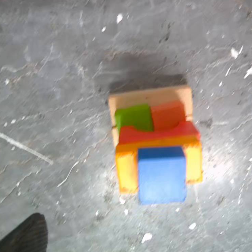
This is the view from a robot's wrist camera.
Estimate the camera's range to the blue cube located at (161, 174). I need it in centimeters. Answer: about 13.9 centimeters
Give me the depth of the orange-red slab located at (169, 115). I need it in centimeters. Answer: about 19.3 centimeters
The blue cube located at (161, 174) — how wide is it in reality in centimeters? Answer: about 2.9 centimeters
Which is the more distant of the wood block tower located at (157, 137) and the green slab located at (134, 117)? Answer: the green slab
